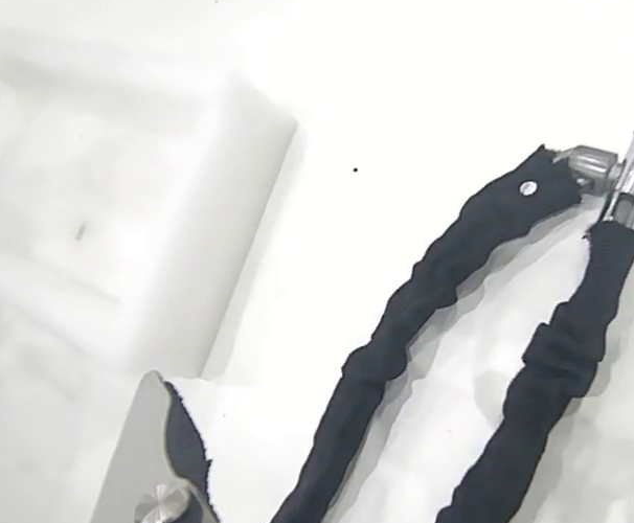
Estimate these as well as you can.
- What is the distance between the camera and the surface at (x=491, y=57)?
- The surface at (x=491, y=57) lies at roughly 248 mm from the camera.
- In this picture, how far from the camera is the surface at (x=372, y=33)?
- Relative to the camera, the surface at (x=372, y=33) sits at a depth of 290 mm.
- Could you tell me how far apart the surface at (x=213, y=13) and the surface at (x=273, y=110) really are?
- The real-world distance between the surface at (x=213, y=13) and the surface at (x=273, y=110) is approximately 116 mm.
